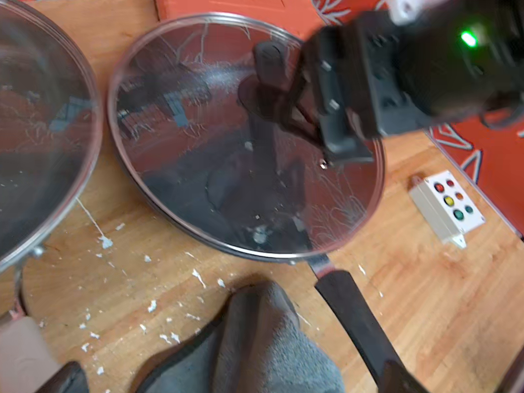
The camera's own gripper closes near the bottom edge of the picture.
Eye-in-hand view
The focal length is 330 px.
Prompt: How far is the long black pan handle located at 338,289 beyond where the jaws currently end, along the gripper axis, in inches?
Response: 6.1 in

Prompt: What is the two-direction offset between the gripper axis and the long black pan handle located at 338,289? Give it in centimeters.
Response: 9.3 cm right and 11.4 cm down

